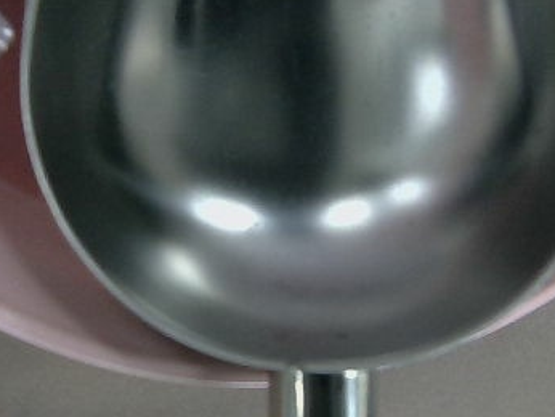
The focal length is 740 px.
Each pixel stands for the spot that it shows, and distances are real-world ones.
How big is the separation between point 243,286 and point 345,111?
0.039 m

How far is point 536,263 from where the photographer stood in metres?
0.131

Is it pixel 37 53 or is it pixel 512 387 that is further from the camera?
pixel 512 387

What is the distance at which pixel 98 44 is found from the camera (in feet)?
0.436

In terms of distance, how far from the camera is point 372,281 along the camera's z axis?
0.423 feet

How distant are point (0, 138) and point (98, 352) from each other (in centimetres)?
4.8

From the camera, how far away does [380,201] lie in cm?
13.7

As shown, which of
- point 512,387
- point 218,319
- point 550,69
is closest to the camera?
point 218,319

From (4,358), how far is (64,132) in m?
0.107

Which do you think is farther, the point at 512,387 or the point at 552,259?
the point at 512,387

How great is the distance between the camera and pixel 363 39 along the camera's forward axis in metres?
0.142

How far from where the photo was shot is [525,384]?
25.5 centimetres

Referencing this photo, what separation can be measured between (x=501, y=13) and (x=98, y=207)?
85 mm

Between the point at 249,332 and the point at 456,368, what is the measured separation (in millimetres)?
146

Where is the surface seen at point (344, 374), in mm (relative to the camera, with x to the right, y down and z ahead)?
(10, 26, 116)

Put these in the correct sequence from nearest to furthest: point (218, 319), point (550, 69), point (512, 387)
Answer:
point (218, 319), point (550, 69), point (512, 387)

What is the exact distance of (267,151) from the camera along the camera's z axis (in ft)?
0.447

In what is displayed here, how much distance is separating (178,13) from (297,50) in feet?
0.077

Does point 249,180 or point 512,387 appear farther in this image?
point 512,387

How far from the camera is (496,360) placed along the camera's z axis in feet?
0.820

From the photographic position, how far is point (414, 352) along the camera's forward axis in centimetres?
12.3

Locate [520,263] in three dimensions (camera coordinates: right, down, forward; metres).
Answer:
(0.043, 0.010, 0.132)

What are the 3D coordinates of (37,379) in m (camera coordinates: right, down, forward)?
(-0.069, 0.049, 0.212)
